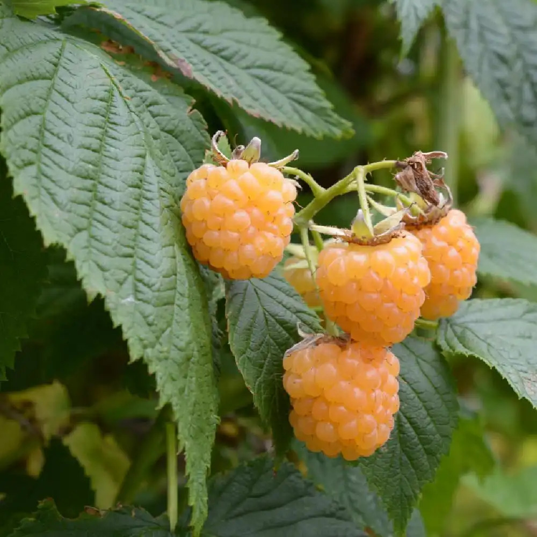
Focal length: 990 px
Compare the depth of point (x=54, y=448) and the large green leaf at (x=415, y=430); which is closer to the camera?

the large green leaf at (x=415, y=430)

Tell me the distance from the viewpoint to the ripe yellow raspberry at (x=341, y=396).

0.162 meters

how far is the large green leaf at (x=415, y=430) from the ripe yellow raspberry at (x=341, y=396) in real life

0.028 meters

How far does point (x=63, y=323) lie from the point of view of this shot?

0.221 meters

